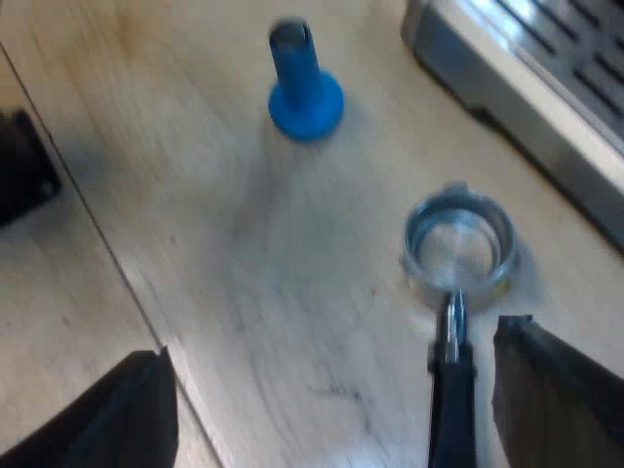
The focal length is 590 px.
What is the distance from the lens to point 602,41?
1.081 feet

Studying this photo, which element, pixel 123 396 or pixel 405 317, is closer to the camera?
pixel 123 396

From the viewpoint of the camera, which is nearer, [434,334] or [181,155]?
[434,334]

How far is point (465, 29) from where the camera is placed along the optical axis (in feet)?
1.138

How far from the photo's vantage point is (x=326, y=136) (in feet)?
1.301

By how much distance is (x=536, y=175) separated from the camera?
36.7 centimetres

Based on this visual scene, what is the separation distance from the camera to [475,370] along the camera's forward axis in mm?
319

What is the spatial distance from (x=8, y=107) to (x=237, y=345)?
0.255 metres

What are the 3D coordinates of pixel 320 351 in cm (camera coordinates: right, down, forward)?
(0.0, 6.2, 34.4)

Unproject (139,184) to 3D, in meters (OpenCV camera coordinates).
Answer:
(-0.121, -0.040, 0.401)

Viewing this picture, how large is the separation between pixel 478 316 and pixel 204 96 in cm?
23.9

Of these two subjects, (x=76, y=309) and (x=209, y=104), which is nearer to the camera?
(x=76, y=309)

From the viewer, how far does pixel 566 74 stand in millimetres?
325

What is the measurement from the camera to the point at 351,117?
0.400m

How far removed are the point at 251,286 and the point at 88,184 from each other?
13.9 cm

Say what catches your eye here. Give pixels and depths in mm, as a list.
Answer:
- blue tamper (301, 83): 363 mm

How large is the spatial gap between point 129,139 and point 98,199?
4.8 cm

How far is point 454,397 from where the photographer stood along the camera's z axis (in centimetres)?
30.0
